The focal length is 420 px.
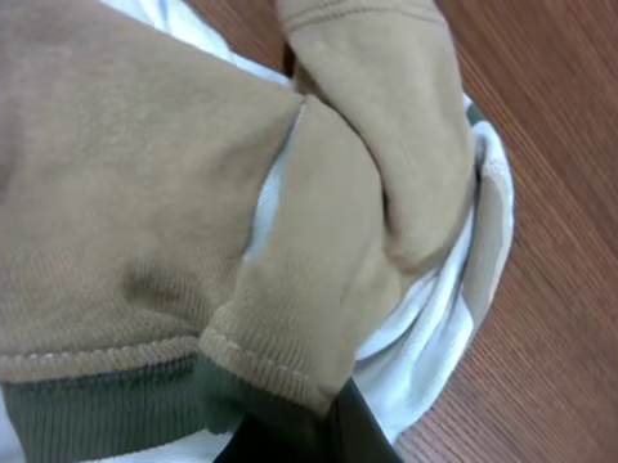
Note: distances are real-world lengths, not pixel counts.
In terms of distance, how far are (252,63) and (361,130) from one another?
40 millimetres

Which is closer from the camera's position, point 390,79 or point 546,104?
point 390,79

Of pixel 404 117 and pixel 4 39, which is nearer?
pixel 4 39

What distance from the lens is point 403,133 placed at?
0.12 metres

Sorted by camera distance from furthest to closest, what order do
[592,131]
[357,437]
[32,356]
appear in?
[592,131] → [32,356] → [357,437]

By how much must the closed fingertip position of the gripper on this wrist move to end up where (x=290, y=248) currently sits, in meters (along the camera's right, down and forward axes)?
(-0.006, -0.030, 0.008)

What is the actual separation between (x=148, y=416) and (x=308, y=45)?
0.11m

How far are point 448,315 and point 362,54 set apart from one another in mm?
88

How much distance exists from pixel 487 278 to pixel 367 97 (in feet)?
0.25

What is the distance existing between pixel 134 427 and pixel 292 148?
7.7 cm

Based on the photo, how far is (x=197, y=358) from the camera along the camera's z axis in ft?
0.30

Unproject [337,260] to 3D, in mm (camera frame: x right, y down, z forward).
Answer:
(7, 7, 106)

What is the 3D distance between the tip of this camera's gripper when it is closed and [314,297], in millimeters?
19

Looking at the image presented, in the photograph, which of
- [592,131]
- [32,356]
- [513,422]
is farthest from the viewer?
[592,131]

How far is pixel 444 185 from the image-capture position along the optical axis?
127 mm

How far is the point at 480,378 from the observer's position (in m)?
0.15

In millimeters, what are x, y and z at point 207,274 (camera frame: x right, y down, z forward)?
(-25, 11, 103)

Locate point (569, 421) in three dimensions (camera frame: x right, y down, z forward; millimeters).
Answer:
(109, 79, 171)

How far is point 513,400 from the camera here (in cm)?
16.0

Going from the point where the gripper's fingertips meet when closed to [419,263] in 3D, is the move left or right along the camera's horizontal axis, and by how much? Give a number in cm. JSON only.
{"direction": "right", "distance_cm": 3.3}

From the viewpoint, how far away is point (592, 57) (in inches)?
7.56

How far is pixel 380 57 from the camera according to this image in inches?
4.79

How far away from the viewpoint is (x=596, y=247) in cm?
18.4

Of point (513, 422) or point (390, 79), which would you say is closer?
point (390, 79)

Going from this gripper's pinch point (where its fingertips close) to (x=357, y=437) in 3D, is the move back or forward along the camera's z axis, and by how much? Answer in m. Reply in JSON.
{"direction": "back", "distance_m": 0.034}

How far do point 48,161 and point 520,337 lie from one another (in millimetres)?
169

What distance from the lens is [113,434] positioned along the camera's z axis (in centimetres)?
9.1
